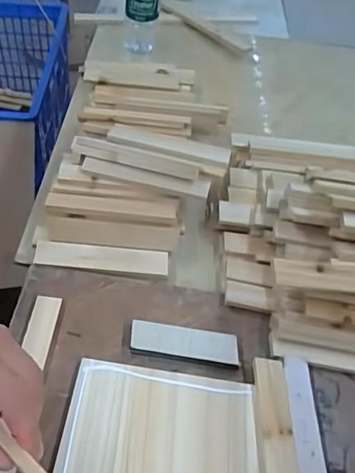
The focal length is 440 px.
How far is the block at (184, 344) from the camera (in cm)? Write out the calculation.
Edge pixels: (130, 334), (238, 352)
Real size ≈ 11.5 cm
Apparent size = √((238 − 130)² + (352 − 334)²) = 109 px
Distance from the camera = focal length × real size / apparent size = 440 × 11.5 / 109 = 46.4 cm
